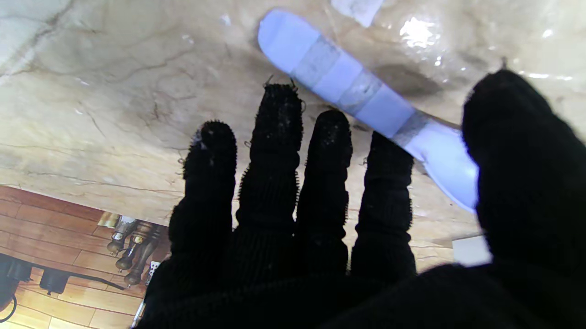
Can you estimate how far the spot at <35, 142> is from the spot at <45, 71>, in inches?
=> approximately 5 inches
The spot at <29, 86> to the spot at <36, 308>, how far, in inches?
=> approximately 20 inches
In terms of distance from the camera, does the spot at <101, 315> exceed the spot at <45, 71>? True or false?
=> true
